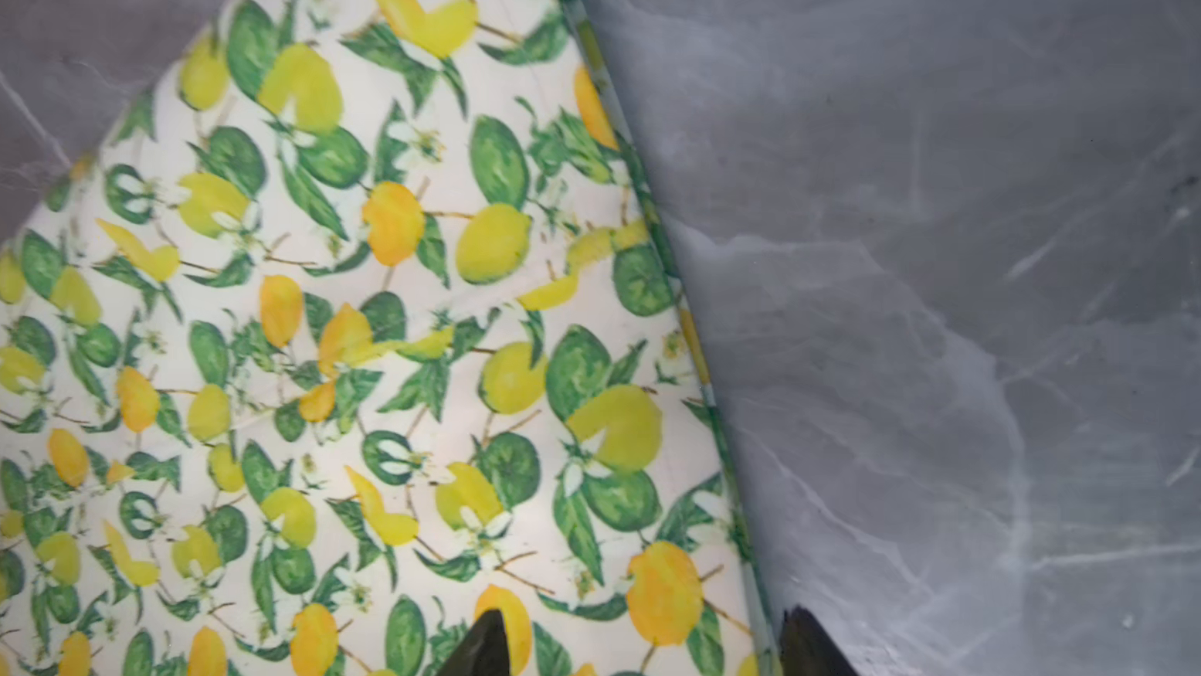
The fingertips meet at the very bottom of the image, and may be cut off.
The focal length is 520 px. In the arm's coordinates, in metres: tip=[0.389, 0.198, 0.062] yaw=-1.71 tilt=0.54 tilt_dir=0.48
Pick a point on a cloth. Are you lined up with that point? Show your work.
Cloth: pixel (314, 384)
Where the gripper would land: (700, 549)
Offset right in the picture ≈ -0.129 m
Offset up in the picture ≈ 0.035 m
Picture right, in the arm's axes = (cos(yaw), sin(yaw)) = (cos(-1.71), sin(-1.71)) = (-0.139, -0.990)
Picture up, in the arm's axes = (-sin(yaw), cos(yaw)) = (0.990, -0.139)
Move = offset right * picture right + offset up * picture up = -0.129 * (-0.139, -0.990) + 0.035 * (0.990, -0.139) = (0.053, 0.123) m
New position = tip + move = (0.389, 0.198) + (0.053, 0.123) = (0.442, 0.321) m
Distance to move = sqrt(0.053^2 + 0.123^2) = 0.134 m
Lined up (within 0.02 m)? 0.134 >= 0.02, so no
